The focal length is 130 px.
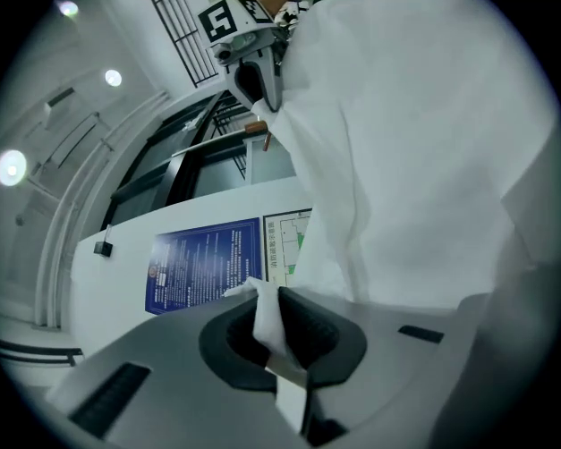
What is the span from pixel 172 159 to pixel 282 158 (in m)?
1.182

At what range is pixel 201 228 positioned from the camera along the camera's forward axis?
0.411 meters

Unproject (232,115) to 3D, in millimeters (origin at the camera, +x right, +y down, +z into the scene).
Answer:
(-652, -1482, 1479)

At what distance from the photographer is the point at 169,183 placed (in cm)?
95.1

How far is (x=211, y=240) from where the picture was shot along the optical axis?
38.7 centimetres

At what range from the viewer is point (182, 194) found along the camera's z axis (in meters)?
1.022

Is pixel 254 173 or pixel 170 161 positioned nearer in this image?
pixel 254 173

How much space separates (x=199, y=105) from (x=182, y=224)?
12.674 ft

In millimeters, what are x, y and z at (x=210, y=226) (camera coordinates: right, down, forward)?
(-225, 8, 408)

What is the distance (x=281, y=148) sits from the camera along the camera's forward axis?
1080mm

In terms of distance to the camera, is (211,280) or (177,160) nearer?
(211,280)

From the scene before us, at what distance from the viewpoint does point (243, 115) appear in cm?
148.9

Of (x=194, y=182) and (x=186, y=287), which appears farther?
(x=194, y=182)

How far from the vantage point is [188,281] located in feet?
1.126

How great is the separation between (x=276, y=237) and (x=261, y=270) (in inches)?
3.74

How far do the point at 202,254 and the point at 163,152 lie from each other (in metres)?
2.650

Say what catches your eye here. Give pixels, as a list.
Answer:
- cloth (412, 148)

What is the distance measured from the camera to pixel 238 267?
34.2cm
